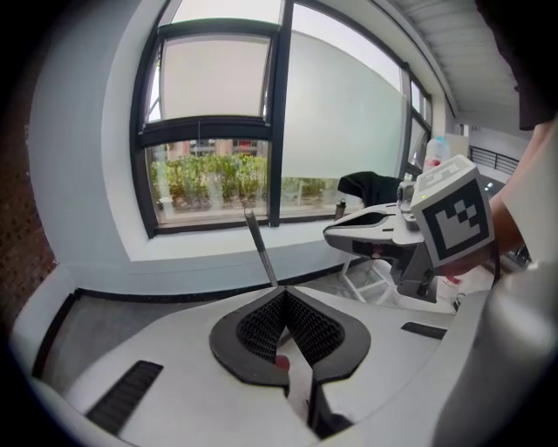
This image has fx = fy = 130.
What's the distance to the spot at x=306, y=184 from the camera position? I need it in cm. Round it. 104
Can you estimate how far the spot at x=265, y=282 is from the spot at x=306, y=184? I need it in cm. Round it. 80
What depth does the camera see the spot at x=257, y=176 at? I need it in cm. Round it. 92
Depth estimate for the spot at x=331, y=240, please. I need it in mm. 166
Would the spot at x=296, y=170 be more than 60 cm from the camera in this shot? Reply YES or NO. YES
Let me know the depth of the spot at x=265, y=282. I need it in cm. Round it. 84
